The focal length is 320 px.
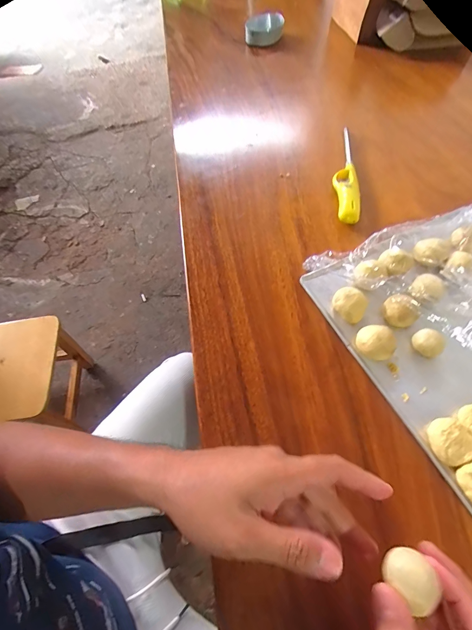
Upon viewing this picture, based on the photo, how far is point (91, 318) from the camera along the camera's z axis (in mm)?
1397

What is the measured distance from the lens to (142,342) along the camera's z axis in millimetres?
1304

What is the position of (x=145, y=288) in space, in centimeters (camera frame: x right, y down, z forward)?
(-41.3, -12.0, 147.4)

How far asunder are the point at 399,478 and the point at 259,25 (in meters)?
1.160

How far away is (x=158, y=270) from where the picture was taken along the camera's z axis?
1528 millimetres

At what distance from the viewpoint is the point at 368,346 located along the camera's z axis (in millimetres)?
395

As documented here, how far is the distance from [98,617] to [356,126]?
2.864 feet

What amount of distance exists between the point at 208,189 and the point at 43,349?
0.751 meters

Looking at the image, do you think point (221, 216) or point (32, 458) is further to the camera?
point (221, 216)

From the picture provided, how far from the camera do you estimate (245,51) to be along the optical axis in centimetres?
93.4

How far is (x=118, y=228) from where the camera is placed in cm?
169.9

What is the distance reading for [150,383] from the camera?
0.595 meters

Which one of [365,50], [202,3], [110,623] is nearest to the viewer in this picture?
[110,623]

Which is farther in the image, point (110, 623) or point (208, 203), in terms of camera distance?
point (208, 203)

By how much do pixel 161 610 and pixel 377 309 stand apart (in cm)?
49.0

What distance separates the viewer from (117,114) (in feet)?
7.939

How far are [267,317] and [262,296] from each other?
3.5cm

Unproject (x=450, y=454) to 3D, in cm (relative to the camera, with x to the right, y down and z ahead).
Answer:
(22.4, 14.6, 33.5)

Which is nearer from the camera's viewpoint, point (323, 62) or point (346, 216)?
point (346, 216)

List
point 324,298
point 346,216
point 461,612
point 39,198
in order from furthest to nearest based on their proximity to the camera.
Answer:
point 39,198 → point 346,216 → point 324,298 → point 461,612

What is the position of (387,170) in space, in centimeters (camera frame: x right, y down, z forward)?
(27.9, -26.6, 59.4)

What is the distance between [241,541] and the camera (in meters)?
0.205

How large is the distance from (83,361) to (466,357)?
3.838 ft
